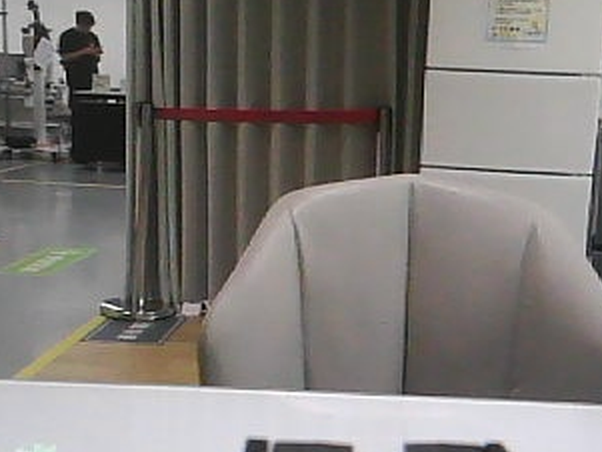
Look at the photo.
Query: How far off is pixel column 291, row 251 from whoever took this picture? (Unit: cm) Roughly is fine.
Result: Approximately 113 cm
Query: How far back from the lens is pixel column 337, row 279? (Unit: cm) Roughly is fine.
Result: Approximately 115 cm
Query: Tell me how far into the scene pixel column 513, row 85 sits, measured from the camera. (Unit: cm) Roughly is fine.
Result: Approximately 314 cm
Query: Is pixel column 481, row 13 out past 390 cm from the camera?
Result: No
